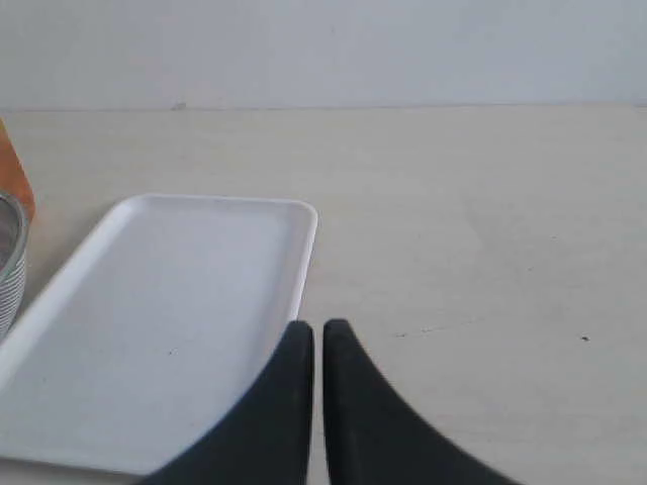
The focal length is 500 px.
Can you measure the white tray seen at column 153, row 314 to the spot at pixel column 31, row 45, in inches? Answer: 19 in
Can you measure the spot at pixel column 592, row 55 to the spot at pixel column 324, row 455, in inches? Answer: 26 in
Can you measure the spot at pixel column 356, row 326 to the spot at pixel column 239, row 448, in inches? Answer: 12 in
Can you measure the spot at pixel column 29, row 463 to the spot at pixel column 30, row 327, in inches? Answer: 4 in
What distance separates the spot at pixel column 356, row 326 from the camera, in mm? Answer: 361 mm
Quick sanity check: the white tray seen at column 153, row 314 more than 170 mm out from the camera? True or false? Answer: true
